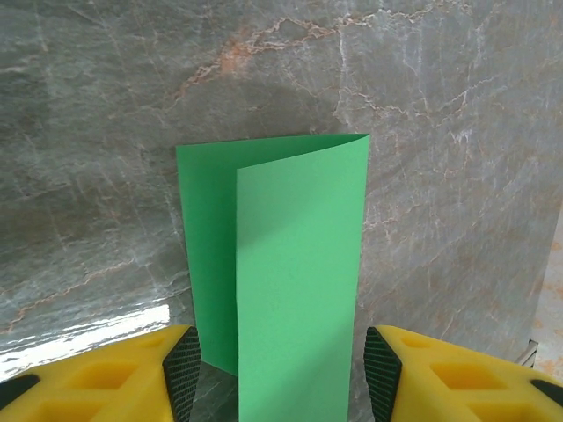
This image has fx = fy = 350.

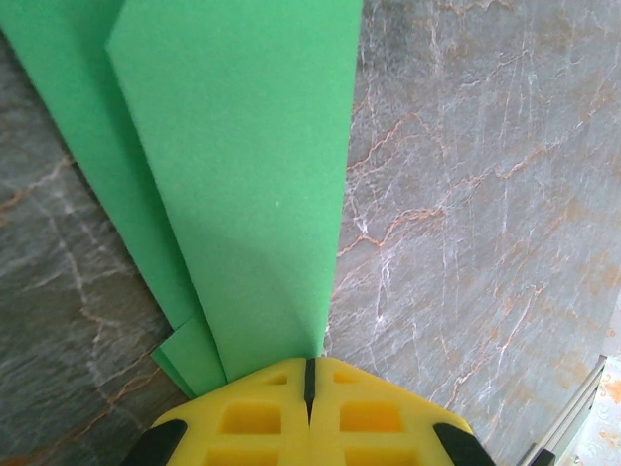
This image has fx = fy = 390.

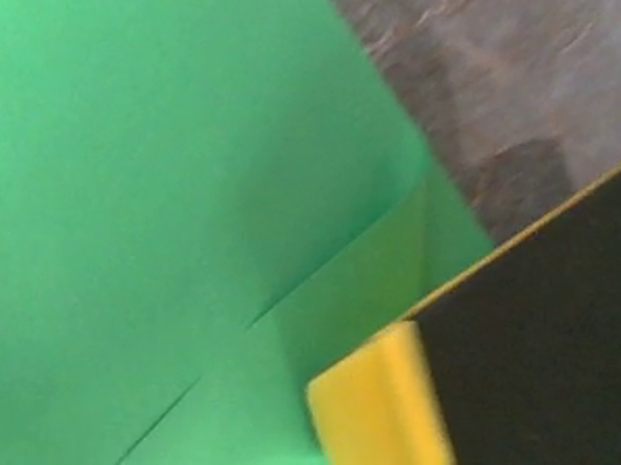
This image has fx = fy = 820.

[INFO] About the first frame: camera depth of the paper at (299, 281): 140 millimeters
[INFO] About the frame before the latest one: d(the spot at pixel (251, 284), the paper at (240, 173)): 21 millimeters
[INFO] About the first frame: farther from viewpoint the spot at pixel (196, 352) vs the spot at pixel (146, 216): the spot at pixel (146, 216)
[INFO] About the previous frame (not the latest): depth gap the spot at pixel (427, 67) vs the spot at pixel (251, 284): 28 millimeters
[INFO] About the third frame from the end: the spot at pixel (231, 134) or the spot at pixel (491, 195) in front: the spot at pixel (231, 134)
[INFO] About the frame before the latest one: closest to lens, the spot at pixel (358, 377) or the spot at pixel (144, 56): the spot at pixel (144, 56)
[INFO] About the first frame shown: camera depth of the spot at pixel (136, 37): 112 millimeters
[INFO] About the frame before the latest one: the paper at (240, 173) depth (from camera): 61 millimeters
